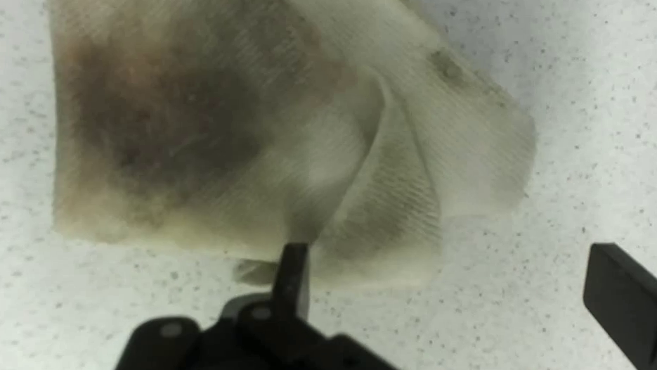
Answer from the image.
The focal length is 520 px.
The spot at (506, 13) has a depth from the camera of 21 centimeters.
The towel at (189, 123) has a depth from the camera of 16 centimeters.
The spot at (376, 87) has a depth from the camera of 17 centimeters.
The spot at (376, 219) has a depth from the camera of 16 centimeters.
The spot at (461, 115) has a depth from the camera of 17 centimeters.
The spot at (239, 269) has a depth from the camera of 19 centimeters.
